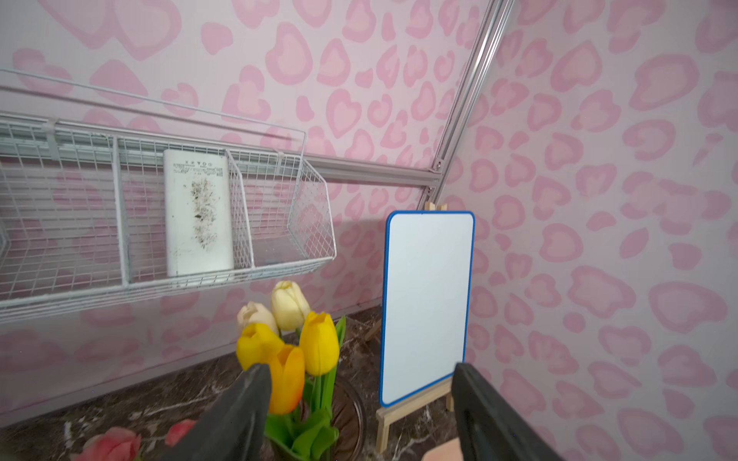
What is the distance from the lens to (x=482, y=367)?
63.2 cm

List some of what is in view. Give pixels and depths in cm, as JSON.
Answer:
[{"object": "orange tulip", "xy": [287, 378], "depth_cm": 17.1}]

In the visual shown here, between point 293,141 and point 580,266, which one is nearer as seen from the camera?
point 293,141

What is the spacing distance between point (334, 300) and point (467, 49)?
625mm

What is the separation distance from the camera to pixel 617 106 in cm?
42.9

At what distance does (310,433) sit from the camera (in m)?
0.209

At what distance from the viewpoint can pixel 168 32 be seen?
0.959 feet

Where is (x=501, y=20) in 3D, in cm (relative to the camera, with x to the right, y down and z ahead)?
(29.3, -40.9, 53.7)

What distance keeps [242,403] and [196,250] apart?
25.5cm

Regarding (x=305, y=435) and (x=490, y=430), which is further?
(x=305, y=435)

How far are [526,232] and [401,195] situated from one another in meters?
0.280

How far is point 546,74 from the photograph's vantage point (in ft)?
1.647

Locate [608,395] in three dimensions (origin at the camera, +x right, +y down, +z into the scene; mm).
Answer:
(442, 276, 459)

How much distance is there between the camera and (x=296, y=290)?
0.758ft

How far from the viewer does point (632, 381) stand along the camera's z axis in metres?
0.435

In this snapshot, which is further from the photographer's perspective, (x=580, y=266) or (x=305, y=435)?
(x=580, y=266)

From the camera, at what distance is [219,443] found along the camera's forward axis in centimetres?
6.2

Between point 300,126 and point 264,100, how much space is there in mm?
64
